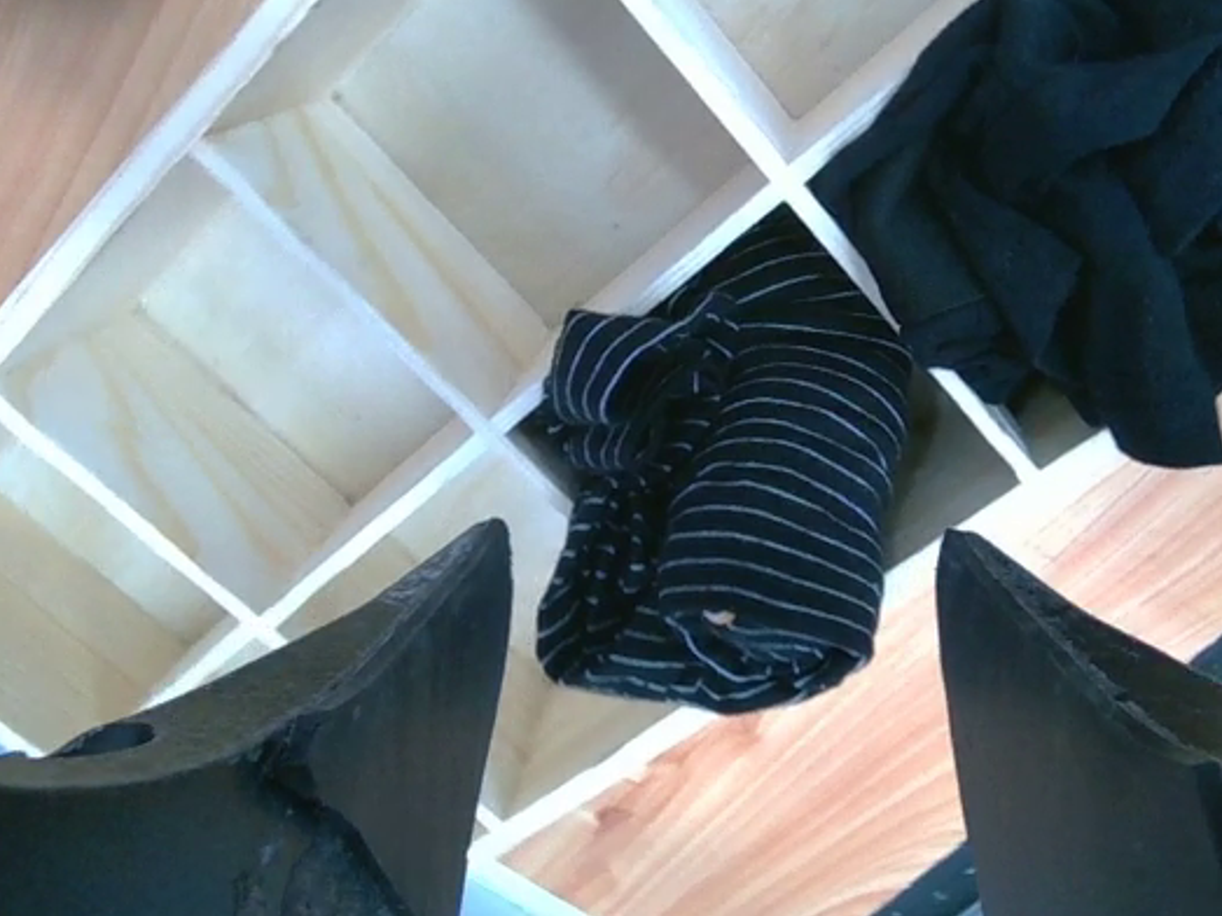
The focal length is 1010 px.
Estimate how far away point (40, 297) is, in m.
0.191
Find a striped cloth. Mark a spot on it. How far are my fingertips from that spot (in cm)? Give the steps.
Where the fingertips would meet: at (726, 549), depth ≈ 14.9 cm
Striped cloth: at (720, 414), depth ≈ 19.1 cm
Forward = object depth − fingertip depth = 19.1 − 14.9 = 4.2 cm
Right of the fingertips ≈ -0.1 cm
Down from the fingertips ≈ -2.0 cm
Total distance = √(forward² + right² + down²) = √(4.2² + (-0.1)² + (-2.0)²) = 4.7 cm
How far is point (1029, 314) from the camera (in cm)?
16.5
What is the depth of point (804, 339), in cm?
19.7
